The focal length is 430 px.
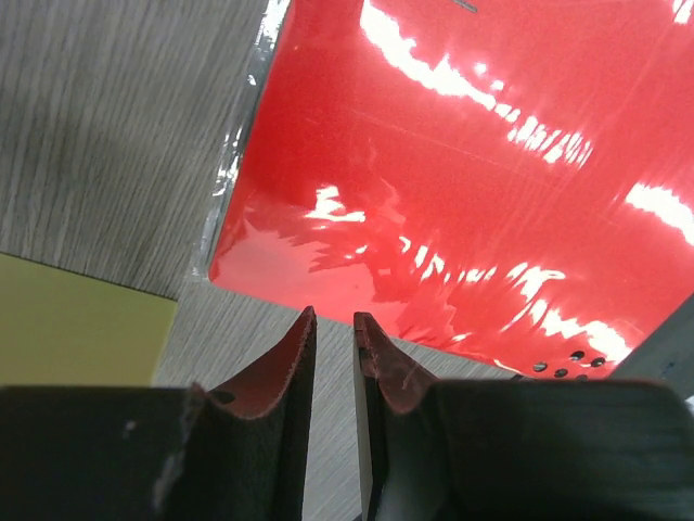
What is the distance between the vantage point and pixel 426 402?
4.0 cm

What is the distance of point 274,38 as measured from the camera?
153mm

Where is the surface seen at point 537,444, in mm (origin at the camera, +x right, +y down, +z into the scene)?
(14, 14, 32)

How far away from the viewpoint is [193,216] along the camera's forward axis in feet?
0.615

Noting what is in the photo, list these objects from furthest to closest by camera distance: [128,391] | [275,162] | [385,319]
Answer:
[385,319] > [275,162] > [128,391]

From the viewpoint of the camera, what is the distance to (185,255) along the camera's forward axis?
197mm

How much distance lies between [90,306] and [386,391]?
179 mm

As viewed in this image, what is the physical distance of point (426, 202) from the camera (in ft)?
0.642

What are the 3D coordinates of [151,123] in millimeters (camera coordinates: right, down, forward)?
(-76, -54, 164)

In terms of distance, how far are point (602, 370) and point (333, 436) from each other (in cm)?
17.9

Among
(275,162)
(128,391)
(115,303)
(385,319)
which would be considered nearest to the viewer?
(128,391)

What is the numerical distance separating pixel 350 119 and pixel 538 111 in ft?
0.262

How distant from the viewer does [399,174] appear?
187 millimetres

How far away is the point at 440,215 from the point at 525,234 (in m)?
0.047

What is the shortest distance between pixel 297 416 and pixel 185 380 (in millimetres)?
192

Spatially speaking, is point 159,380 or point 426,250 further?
point 159,380

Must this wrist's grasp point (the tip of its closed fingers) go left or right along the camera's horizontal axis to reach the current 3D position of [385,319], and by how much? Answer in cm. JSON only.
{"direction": "right", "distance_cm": 2.4}

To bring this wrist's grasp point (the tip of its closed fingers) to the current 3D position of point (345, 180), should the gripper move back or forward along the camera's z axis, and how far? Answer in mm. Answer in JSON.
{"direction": "forward", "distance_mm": 36}

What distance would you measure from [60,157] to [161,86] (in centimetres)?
5.1

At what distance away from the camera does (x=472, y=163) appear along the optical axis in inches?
7.40

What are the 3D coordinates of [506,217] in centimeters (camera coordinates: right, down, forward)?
(7.7, -2.2, 20.5)

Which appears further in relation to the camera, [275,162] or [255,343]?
[255,343]

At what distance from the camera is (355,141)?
17.7 centimetres

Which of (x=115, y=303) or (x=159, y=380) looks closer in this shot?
(x=115, y=303)

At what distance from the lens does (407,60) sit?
0.161 metres

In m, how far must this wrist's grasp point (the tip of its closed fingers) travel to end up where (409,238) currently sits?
0.072

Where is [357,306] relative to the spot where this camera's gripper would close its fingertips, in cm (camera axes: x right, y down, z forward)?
(0.8, 0.5, 7.6)
